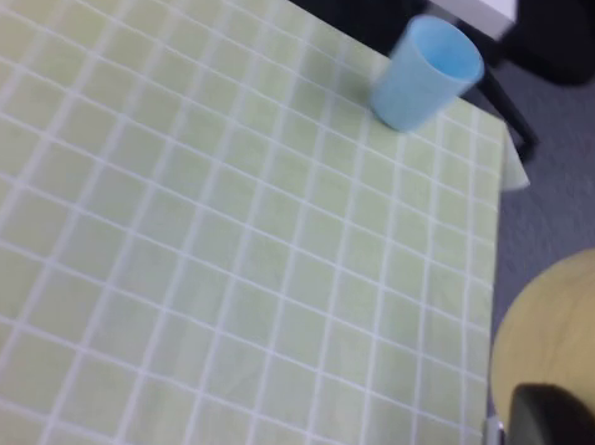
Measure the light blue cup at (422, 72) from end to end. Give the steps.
Actual size ≈ 11.6 cm
Edges: (378, 117), (462, 33)
Size in the image = √((462 - 378)² + (117 - 33)²) = 119 px
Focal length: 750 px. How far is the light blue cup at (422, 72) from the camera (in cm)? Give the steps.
Depth = focal length · actual size / size in the image = 750 · 11.6 / 119 = 73.1 cm
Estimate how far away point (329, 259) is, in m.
0.643
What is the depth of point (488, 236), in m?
0.754
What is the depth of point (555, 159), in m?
2.601
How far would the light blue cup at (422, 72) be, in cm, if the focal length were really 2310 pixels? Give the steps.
Depth = focal length · actual size / size in the image = 2310 · 11.6 / 119 = 225.2 cm
